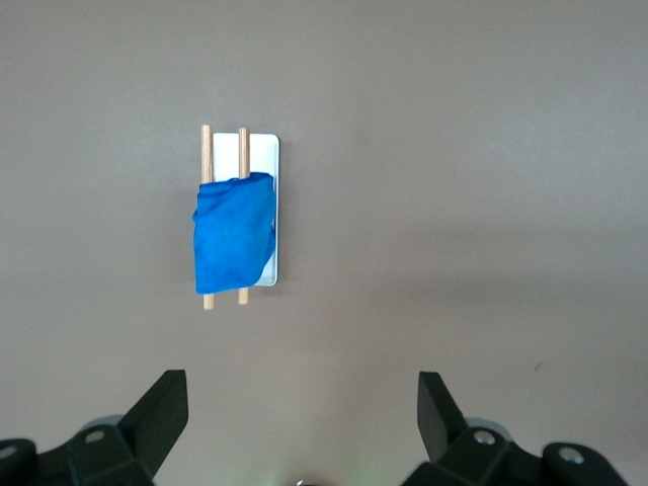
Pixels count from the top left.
**Question:** What's the camera's distance to the surface at (441, 417)?
a: 2.2 inches
b: 1.0 inches
c: 4.6 inches
d: 0.5 inches
**Answer:** c

**Question:** the depth at the surface at (11, 270)?
a: 10.2 inches
b: 16.3 inches
c: 26.3 inches
d: 42.2 inches
**Answer:** c

**Question:** How distant is the surface at (11, 270) from the surface at (123, 376)?
a: 10.3 inches
b: 6.5 inches
c: 4.2 inches
d: 16.1 inches
**Answer:** a

**Question:** Depth reading at the surface at (155, 194)?
a: 14.5 inches
b: 25.2 inches
**Answer:** b

**Question:** need distance the surface at (441, 417) to the surface at (583, 243)
a: 12.8 inches
b: 25.1 inches
**Answer:** b

**Question:** the depth at the surface at (123, 376)?
a: 213.7 inches
b: 27.2 inches
c: 107.5 inches
d: 54.1 inches
**Answer:** b

**Question:** From the viewpoint of this shot, is the surface at (531, 383) under 37 inches away?
a: Yes
b: No
**Answer:** a

**Question:** Is the surface at (583, 243) in excess of 10 inches from the lens?
a: Yes
b: No
**Answer:** a

